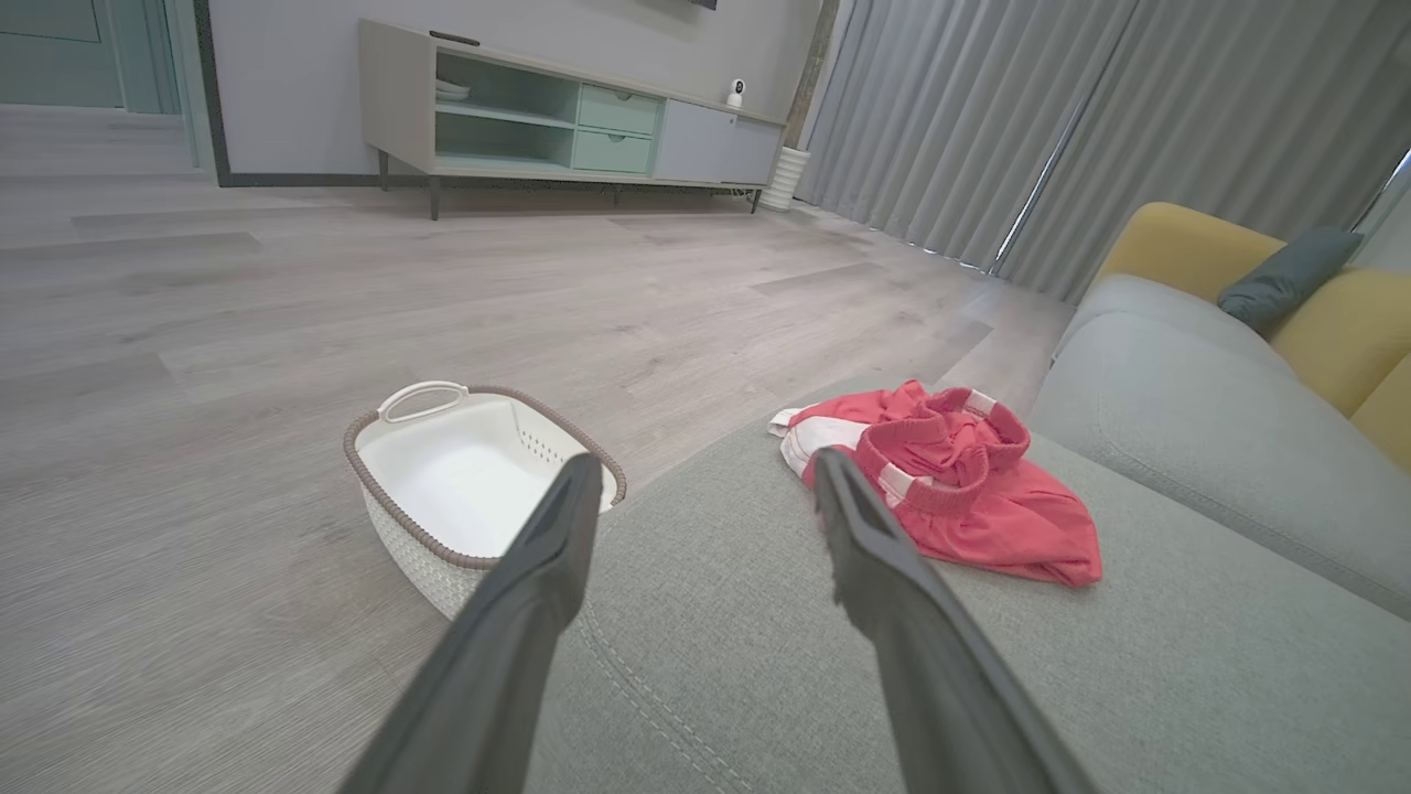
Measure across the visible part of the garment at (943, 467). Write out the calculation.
Physical size ≈ 20.9 cm
Endpoints: (828, 400), (1099, 559)
Size in pixels = √((1099 − 828)² + (559 − 400)²) = 314 px
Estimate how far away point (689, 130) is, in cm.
239.6
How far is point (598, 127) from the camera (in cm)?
203.0
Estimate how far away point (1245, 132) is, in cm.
262.0
